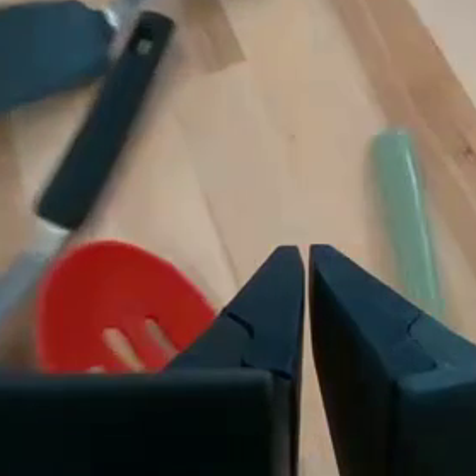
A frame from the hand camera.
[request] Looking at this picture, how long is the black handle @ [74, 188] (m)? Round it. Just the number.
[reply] 0.12
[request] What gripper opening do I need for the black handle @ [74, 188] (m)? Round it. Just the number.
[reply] 0.02
